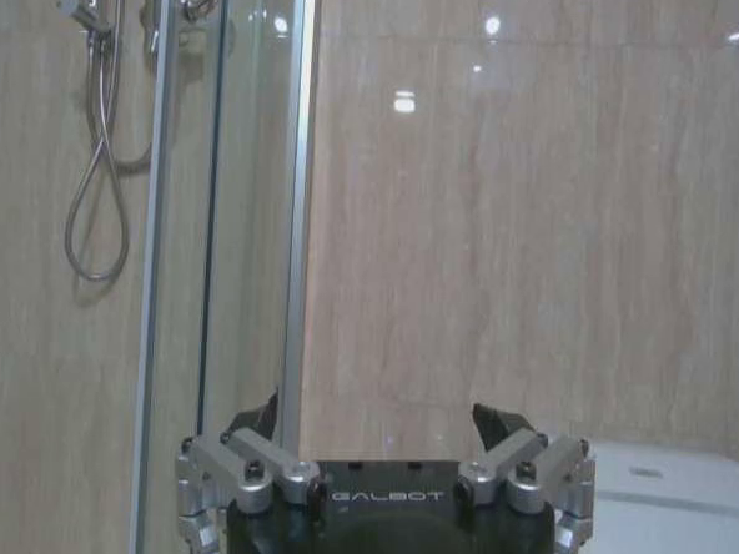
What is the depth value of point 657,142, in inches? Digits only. 33.1
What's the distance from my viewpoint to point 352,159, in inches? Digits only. 35.3
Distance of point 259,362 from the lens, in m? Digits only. 0.756
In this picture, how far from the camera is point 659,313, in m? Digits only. 0.814
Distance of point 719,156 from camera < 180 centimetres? yes
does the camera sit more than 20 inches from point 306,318 yes
